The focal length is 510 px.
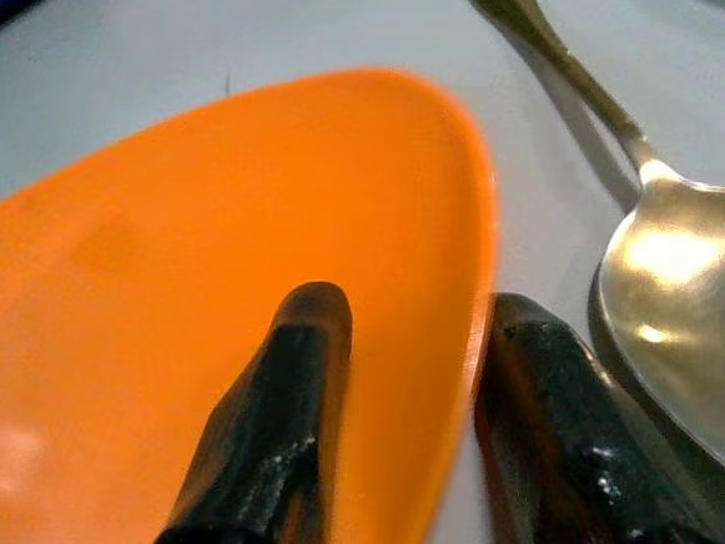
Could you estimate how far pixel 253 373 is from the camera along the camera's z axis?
0.07 m

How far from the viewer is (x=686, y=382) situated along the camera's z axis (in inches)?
3.26

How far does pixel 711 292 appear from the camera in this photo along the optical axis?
0.09 m

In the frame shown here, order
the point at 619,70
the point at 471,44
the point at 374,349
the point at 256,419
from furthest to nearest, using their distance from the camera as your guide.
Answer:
the point at 471,44 → the point at 619,70 → the point at 374,349 → the point at 256,419

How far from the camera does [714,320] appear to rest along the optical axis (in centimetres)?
8.8

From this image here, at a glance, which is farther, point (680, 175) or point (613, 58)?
point (613, 58)

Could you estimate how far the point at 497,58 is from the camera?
5.79 inches

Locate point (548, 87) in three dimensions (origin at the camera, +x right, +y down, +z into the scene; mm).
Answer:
(49, -49, 133)

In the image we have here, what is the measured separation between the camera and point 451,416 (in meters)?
0.08

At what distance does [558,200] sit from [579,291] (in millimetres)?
24

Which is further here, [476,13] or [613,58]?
[476,13]

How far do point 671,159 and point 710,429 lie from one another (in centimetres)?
5.6

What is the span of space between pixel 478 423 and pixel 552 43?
0.11 m

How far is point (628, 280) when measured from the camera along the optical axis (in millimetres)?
97

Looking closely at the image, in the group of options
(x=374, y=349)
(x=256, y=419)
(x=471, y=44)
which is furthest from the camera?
(x=471, y=44)

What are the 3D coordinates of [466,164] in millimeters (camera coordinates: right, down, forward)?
(26, -27, 124)

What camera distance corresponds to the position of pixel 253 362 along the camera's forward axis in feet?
0.24

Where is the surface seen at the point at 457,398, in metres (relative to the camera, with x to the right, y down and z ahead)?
(0.015, 0.020, 0.078)

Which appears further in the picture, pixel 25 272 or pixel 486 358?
pixel 25 272

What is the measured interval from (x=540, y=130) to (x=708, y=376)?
0.226 feet

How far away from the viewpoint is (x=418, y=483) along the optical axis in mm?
74

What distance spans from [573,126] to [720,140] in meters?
0.03
